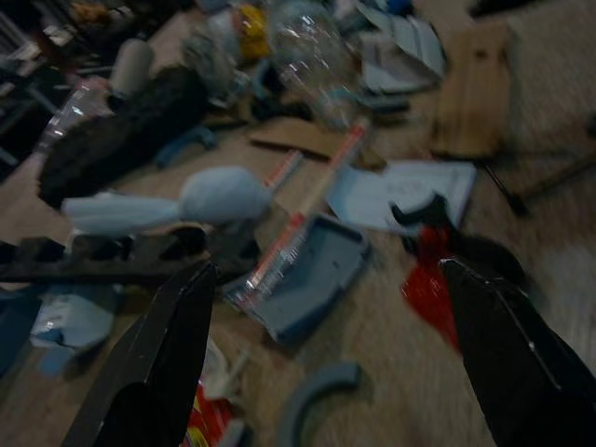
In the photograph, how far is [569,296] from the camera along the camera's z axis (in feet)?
0.536

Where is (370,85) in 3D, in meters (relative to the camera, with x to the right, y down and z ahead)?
(0.052, -0.102, 0.290)

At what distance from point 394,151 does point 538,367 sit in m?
0.203

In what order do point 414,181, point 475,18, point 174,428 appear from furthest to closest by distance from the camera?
point 475,18 → point 414,181 → point 174,428

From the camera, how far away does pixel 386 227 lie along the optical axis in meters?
0.220

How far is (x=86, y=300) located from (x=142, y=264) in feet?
0.200

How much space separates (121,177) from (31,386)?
7.90 inches

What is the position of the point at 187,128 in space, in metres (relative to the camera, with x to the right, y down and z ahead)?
(-0.111, -0.086, 0.363)

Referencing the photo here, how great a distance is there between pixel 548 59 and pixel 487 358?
25.3 centimetres

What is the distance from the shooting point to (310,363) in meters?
0.192

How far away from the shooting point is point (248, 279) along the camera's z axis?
21.3cm

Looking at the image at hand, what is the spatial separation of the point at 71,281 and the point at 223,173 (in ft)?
0.427

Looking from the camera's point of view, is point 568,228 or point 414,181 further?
point 414,181

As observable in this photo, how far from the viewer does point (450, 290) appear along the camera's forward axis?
102 millimetres

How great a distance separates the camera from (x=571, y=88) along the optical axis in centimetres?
23.1

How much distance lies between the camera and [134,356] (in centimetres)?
7.0

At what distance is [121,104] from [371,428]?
0.408m

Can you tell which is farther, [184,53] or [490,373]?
[184,53]

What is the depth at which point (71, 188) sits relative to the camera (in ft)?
1.230

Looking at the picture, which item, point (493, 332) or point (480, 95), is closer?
point (493, 332)

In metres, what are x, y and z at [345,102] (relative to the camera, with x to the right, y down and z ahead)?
(0.031, -0.087, 0.282)

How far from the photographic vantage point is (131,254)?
0.247 metres

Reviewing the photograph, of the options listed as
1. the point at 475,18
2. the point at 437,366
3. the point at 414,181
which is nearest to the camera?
the point at 437,366
